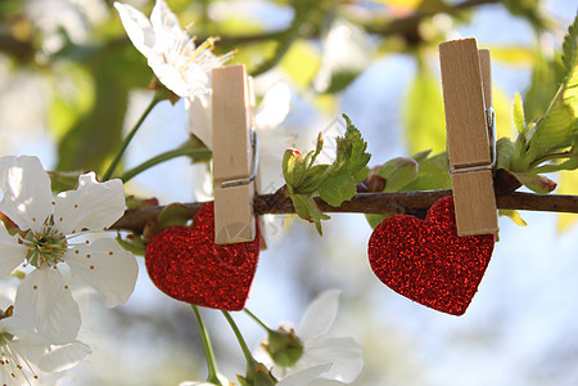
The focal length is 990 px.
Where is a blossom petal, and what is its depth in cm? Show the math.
Position in the image: (49, 305)
Opposite edges: (30, 273), (70, 341)
Span in the image = √((70 - 30)² + (341 - 273)²) = 79 px
Real span ≈ 1.5 cm
Distance = focal length · real span / span in the image = 990 · 1.5 / 79 = 18.8 cm
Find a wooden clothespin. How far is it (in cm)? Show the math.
Position in the image: (470, 134)
Opposite edges: (463, 41), (478, 232)
Span in the image = √((478 - 463)² + (232 - 41)²) = 192 px
Real span ≈ 3.2 cm
Distance = focal length · real span / span in the image = 990 · 3.2 / 192 = 16.5 cm
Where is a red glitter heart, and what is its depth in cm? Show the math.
Position in the image: (430, 259)
Opposite edges: (371, 237), (482, 277)
Span in the image = √((482 - 371)² + (277 - 237)²) = 118 px
Real span ≈ 2.0 cm
Distance = focal length · real span / span in the image = 990 · 2.0 / 118 = 16.8 cm
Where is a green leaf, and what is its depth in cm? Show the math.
Position in the image: (325, 175)
Opposite edges: (293, 203), (364, 140)
Span in the image = √((364 - 293)² + (203 - 140)²) = 95 px
Real span ≈ 1.6 cm
Distance = focal length · real span / span in the image = 990 · 1.6 / 95 = 16.7 cm
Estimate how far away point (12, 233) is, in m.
0.19
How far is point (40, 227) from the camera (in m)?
0.19
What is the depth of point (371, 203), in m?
0.18
